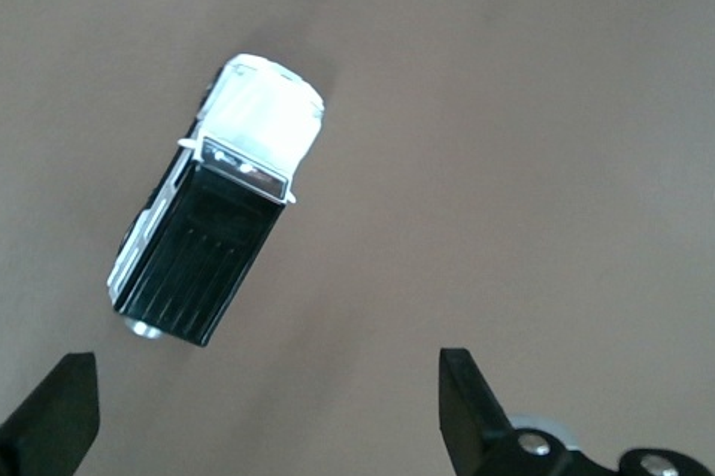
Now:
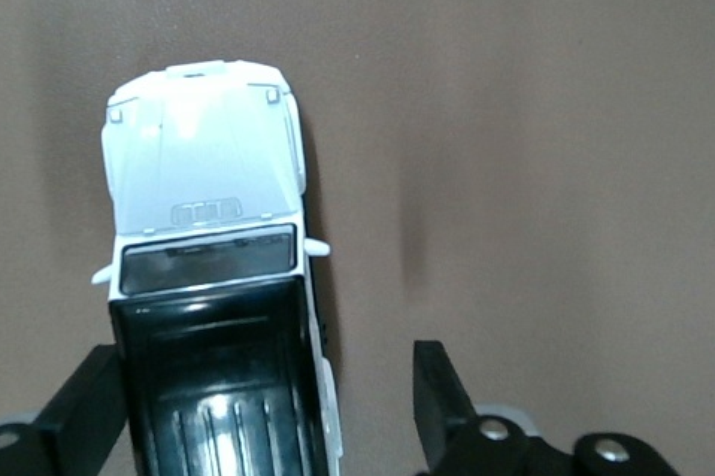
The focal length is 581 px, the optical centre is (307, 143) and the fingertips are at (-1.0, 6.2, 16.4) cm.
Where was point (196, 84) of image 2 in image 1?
[286, 82]
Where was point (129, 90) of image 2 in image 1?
[252, 62]
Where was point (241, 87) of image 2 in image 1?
[305, 99]
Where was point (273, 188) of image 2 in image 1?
[289, 156]
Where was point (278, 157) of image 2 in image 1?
[301, 144]
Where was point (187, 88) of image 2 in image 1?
[280, 81]
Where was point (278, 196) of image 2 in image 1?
[288, 161]
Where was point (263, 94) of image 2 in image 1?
[313, 110]
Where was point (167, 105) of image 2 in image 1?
[267, 83]
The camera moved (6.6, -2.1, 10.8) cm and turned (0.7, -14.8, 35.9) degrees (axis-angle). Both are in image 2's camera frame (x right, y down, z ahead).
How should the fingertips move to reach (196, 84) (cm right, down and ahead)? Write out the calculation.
Same point in image 1: (286, 82)
Lens distortion: small
With the camera's turn undone = (286, 82) rotated by (-0.7, 14.8, -35.9) degrees = (398, 66)
Shift in x = 398 - 196 = 202 px
Pixels from centre = 398 - 307 = 91 px
Depth = (focal length · move right - pixels from centre · move ahead) / shift = (581 · 6.6 - 91 · 10.8) / 202 = (3834.6 - 982.8) / 202 = 2851.8 / 202 = 14.1 cm
Right of the camera = (x - centre x) · depth / focal length = (196 - 307) · 14.1 / 581 = -2.7 cm
Down from the camera = (y - centre y) · depth / focal length = (84 - 143) · 14.1 / 581 = -1.4 cm
Offset = (right, down, depth) - fingertips = (-2.7, -1.4, 14.1) - (-1.0, 6.2, 16.4) = (-1.7, -7.6, -2.3) cm
Would closing now pinch that exact spot? no
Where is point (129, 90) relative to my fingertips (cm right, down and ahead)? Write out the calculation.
Same point in image 1: (252, 62)
Lens distortion: small
With the camera's turn undone = (252, 62) rotated by (-0.7, 14.8, -35.9) degrees = (358, 71)
Shift in x = 358 - 129 = 229 px
Pixels from centre = 358 - 307 = 51 px
Depth = (focal length · move right - pixels from centre · move ahead) / shift = (581 · 6.6 - 51 · 10.8) / 229 = (3834.6 - 550.8) / 229 = 3283.8 / 229 = 14.3 cm
Right of the camera = (x - centre x) · depth / focal length = (129 - 307) · 14.3 / 581 = -4.4 cm
Down from the camera = (y - centre y) · depth / focal length = (90 - 143) · 14.3 / 581 = -1.3 cm
Offset = (right, down, depth) - fingertips = (-4.4, -1.3, 14.3) - (-1.0, 6.2, 16.4) = (-3.4, -7.5, -2.1) cm
Would closing now pinch that exact spot? no
